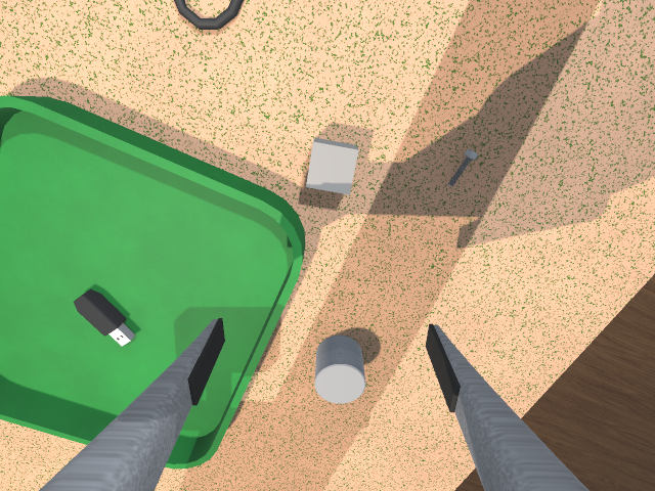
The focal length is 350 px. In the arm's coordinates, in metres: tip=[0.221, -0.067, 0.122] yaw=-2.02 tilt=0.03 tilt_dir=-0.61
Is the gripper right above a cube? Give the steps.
Cube: pixel (332, 166)
Where the gripper would land: (326, 265)
Gap right in the image ≈ 0.001 m
Gap up in the image ≈ 0.064 m
Image right, in the arm's axes = (cos(yaw), sin(yaw)) = (cos(-2.02), sin(-2.02)) = (-0.434, -0.901)
Image up, in the arm's axes = (-sin(yaw), cos(yaw)) = (0.901, -0.434)
Move = gap right · image right + gap up · image up = 0.001 · (-0.434, -0.901) + 0.064 · (0.901, -0.434) = (0.057, -0.029) m
Target = tip + move = (0.221, -0.067) + (0.057, -0.029) = (0.278, -0.096) m
Distance to move = √(0.057² + (-0.029)²) = 0.064 m
Lined up (within 0.02 m)? 0.064 ≥ 0.02, so no
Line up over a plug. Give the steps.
Plug: pixel (103, 316)
Where the gripper would land: (326, 265)
Gap right in the image ≈ -0.136 m
Gap up in the image ≈ -0.031 m
Image right, in the arm's axes = (cos(yaw), sin(yaw)) = (cos(-2.02), sin(-2.02)) = (-0.434, -0.901)
Image up, in the arm's axes = (-sin(yaw), cos(yaw)) = (0.901, -0.434)
Move = gap right · image right + gap up · image up = -0.136 · (-0.434, -0.901) + (-0.031) · (0.901, -0.434) = (0.031, 0.136) m
Target = tip + move = (0.221, -0.067) + (0.031, 0.136) = (0.252, 0.069) m
Distance to move = √(0.031² + 0.136²) = 0.139 m
Lined up to begin with (within 0.02 m)? 0.139 ≥ 0.02, so no
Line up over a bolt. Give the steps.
Bolt: pixel (463, 167)
Where the gripper would land: (326, 265)
Gap right in the image ≈ 0.073 m
Gap up in the image ≈ 0.063 m
Image right, in the arm's axes = (cos(yaw), sin(yaw)) = (cos(-2.02), sin(-2.02)) = (-0.434, -0.901)
Image up, in the arm's axes = (-sin(yaw), cos(yaw)) = (0.901, -0.434)
Move = gap right · image right + gap up · image up = 0.073 · (-0.434, -0.901) + 0.063 · (0.901, -0.434) = (0.025, -0.093) m
Target = tip + move = (0.221, -0.067) + (0.025, -0.093) = (0.246, -0.160) m
Distance to move = √(0.025² + (-0.093)²) = 0.096 m
Lined up to begin with (within 0.02 m)? 0.096 ≥ 0.02, so no
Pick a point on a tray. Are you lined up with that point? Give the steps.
Tray: pixel (137, 264)
Where the gripper would land: (326, 265)
Gap right in the image ≈ -0.115 m
Gap up in the image ≈ -0.001 m
Image right, in the arm's axes = (cos(yaw), sin(yaw)) = (cos(-2.02), sin(-2.02)) = (-0.434, -0.901)
Image up, in the arm's axes = (-sin(yaw), cos(yaw)) = (0.901, -0.434)
Move = gap right · image right + gap up · image up = -0.115 · (-0.434, -0.901) + (-0.001) · (0.901, -0.434) = (0.049, 0.104) m
Target = tip + move = (0.221, -0.067) + (0.049, 0.104) = (0.270, 0.037) m
Distance to move = √(0.049² + 0.104²) = 0.115 m
Lined up (within 0.02 m)? 0.115 ≥ 0.02, so no
